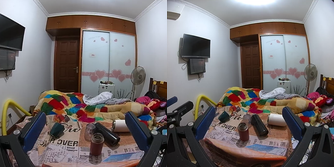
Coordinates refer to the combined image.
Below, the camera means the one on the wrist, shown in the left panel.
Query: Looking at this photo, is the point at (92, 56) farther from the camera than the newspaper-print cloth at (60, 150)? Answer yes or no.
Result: yes
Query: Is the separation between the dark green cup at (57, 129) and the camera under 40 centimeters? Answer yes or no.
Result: no
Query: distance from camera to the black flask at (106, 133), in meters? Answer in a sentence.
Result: The estimated depth of the black flask at (106, 133) from the camera is 0.466 meters.
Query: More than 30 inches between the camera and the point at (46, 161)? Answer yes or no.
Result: no
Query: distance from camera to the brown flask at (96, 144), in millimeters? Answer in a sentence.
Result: The range from the camera to the brown flask at (96, 144) is 343 millimeters.
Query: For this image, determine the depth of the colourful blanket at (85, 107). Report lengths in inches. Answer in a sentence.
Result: Along the camera's viewing axis, the colourful blanket at (85, 107) is 42.8 inches out.
